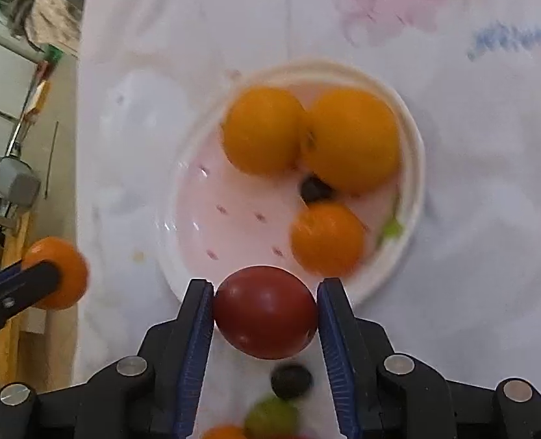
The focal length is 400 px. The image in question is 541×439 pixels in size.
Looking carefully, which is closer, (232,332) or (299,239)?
(232,332)

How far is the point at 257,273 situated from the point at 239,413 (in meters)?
0.164

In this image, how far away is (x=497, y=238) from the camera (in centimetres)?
18.7

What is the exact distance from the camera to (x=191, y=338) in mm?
91

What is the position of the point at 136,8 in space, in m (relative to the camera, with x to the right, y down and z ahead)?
(-0.160, -0.247, 0.407)

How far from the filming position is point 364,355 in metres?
0.085

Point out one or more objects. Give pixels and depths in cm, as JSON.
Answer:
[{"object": "plate", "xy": [202, 212], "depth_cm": 30.8}, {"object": "green fruit", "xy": [272, 415], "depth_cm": 21.7}, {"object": "dark berry", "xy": [291, 380], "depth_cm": 22.2}]

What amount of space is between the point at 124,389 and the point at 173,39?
0.391 meters

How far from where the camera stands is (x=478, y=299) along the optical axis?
0.186 metres

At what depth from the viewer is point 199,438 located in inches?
9.85

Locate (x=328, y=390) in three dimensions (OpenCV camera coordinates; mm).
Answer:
(34, 101, 219)

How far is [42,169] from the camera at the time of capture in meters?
1.757

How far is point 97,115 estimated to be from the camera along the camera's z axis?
1.336ft

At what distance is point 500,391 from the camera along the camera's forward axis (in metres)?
0.069

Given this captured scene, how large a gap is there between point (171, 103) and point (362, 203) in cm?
21.8

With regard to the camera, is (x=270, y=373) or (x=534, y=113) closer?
(x=534, y=113)

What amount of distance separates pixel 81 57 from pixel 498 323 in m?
0.497

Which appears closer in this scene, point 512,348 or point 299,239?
point 512,348
